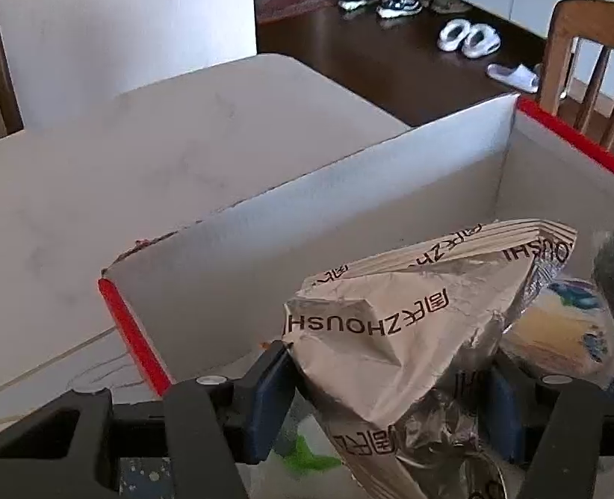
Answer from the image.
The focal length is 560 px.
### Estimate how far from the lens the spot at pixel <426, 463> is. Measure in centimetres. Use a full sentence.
From the viewpoint of this photo, the spot at pixel <426, 463> is 12.3 centimetres away.

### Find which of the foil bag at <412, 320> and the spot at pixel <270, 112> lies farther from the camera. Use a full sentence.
Between the foil bag at <412, 320> and the spot at pixel <270, 112>, the more distant from the lens is the spot at pixel <270, 112>.

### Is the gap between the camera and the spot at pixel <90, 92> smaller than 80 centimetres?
No

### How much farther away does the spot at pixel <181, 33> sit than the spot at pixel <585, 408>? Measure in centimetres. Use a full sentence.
The range offset of the spot at pixel <181, 33> beyond the spot at pixel <585, 408> is 114.4 centimetres.

